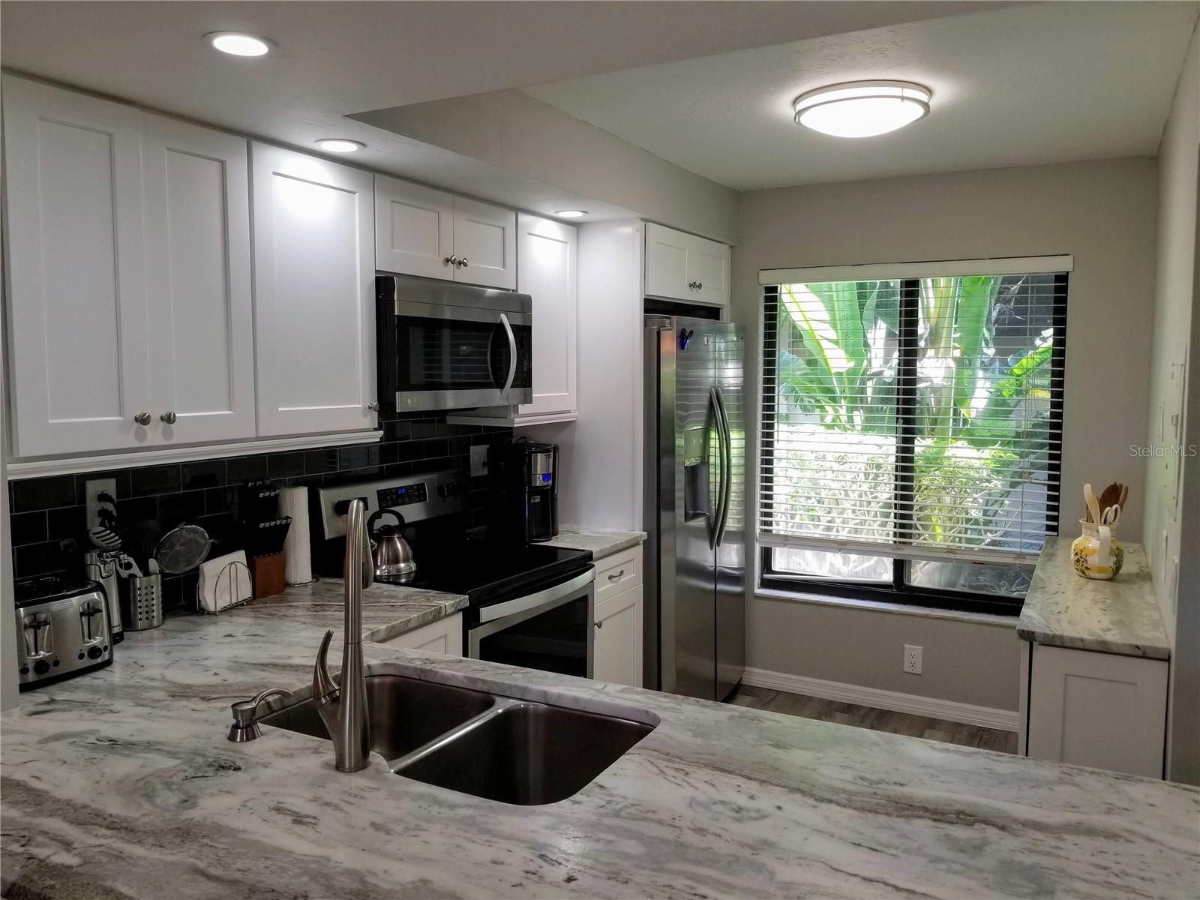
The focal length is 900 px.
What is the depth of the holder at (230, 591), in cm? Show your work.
Edges: (215, 560), (215, 614)
Physical size ≈ 15.2 cm
Size in the image = 614 - 560 = 54 px
Distance = focal length * physical size / size in the image = 900 * 15.2 / 54 = 253.3 cm
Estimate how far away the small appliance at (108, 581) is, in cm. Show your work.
Edges: (105, 551), (114, 643)
Physical size ≈ 22.4 cm
Size in the image = sqrt((114 - 105)^2 + (643 - 551)^2) = 92 px
Distance = focal length * physical size / size in the image = 900 * 22.4 / 92 = 219.1 cm
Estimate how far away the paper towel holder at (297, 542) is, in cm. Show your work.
Edges: (292, 487), (297, 586)
Physical size ≈ 31.0 cm
Size in the image = sqrt((297 - 292)^2 + (586 - 487)^2) = 99 px
Distance = focal length * physical size / size in the image = 900 * 31.0 / 99 = 281.8 cm
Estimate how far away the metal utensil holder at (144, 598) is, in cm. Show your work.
Edges: (143, 575), (143, 631)
Physical size ≈ 14.4 cm
Size in the image = 631 - 575 = 56 px
Distance = focal length * physical size / size in the image = 900 * 14.4 / 56 = 231.4 cm
